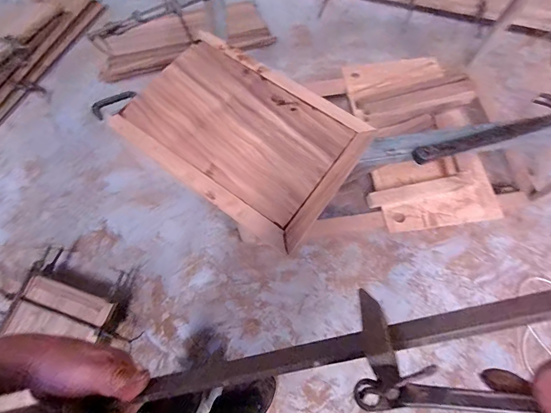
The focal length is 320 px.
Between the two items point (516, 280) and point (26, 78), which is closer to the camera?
point (516, 280)

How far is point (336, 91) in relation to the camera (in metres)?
1.41

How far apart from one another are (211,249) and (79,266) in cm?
52.9

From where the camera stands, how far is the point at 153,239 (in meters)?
1.36

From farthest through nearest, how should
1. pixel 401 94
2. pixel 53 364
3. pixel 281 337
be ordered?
pixel 401 94 > pixel 281 337 > pixel 53 364

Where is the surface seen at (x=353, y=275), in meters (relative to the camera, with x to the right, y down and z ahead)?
(0.321, 0.286, 1.351)

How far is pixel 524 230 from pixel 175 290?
4.767 feet

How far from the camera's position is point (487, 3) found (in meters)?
1.64

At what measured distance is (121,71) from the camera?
157.6cm

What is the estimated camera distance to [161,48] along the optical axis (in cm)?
164.6

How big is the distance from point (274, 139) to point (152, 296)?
91.1 centimetres

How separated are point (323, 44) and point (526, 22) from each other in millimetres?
1080

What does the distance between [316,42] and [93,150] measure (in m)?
1.29

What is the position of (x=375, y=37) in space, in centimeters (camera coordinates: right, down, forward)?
(51.5, -87.4, 166.9)

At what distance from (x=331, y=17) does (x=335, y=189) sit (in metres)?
1.49

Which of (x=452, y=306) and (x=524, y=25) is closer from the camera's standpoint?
(x=452, y=306)

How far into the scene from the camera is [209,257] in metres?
1.35

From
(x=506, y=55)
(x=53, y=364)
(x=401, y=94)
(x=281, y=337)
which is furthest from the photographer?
(x=506, y=55)

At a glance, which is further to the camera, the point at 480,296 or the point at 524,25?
the point at 524,25

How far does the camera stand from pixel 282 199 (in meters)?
0.66

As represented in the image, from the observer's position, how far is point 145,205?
1427 mm

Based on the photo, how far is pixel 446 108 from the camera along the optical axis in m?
1.34

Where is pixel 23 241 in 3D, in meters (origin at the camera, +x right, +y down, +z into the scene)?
(-1.044, 0.147, 1.331)
